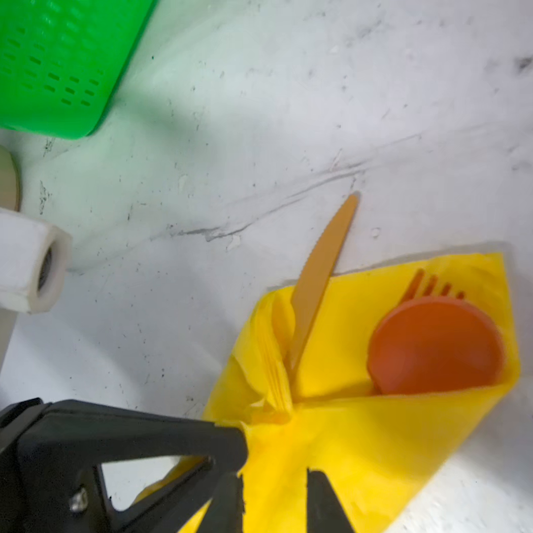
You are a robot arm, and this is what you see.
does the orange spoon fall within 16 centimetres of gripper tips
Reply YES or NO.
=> YES
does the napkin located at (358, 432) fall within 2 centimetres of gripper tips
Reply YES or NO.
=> NO
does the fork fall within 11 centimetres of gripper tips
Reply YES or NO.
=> YES
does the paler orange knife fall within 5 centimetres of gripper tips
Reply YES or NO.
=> NO
